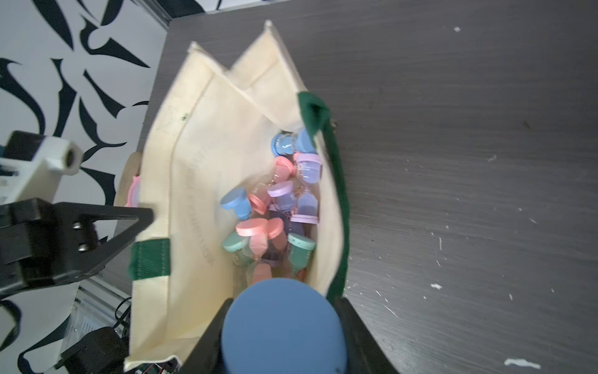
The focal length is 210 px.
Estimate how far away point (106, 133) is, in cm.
56.7
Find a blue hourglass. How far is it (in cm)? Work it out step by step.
Pixel: (282, 340)
Endpoints: (223, 326), (341, 326)
Size in pixels = 341 - 223 = 118 px
Physical size ≈ 4.1 cm
Depth = focal length * physical size / size in pixels = 210 * 4.1 / 118 = 7.3 cm
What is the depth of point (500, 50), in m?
0.318
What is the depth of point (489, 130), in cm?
30.7
